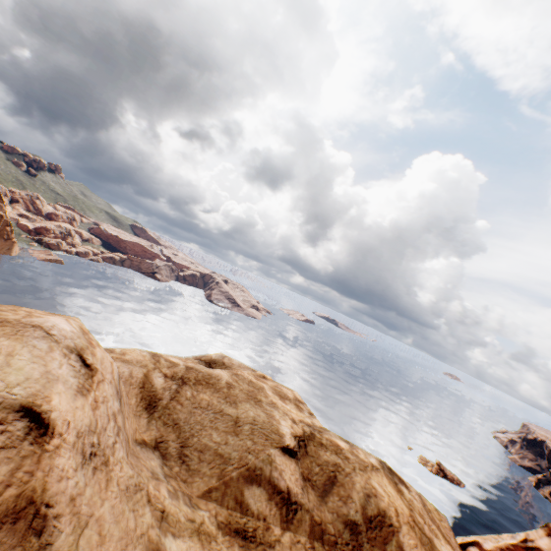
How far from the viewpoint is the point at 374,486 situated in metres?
4.09

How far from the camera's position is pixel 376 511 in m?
3.82

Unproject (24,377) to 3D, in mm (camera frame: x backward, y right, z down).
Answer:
(-2462, -2040, 834)

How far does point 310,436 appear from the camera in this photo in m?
4.65

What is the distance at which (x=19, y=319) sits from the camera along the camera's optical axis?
299 centimetres

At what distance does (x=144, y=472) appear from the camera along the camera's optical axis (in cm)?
302

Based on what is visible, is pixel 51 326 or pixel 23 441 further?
pixel 51 326

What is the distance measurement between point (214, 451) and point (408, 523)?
2489 mm

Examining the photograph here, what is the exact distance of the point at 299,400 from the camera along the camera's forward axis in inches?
226

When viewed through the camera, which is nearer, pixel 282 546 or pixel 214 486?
pixel 282 546

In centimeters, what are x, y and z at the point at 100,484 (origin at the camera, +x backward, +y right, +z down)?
(-248, -142, 170)

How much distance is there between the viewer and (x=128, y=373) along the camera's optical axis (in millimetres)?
4649

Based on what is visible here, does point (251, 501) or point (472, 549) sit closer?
point (251, 501)

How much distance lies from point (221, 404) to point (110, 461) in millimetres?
2275

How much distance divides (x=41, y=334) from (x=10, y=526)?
167cm

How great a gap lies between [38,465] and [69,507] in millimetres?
365

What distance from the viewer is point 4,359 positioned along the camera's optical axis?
2.47 m

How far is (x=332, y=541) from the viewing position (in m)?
3.39

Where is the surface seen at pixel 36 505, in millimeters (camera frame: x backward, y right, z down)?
(-1915, -1502, 1450)

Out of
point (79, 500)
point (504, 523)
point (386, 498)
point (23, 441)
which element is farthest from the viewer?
point (504, 523)

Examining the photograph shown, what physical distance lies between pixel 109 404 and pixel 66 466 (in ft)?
2.91

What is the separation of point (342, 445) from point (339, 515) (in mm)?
1128

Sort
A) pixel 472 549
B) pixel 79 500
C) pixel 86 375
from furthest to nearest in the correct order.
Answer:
1. pixel 472 549
2. pixel 86 375
3. pixel 79 500
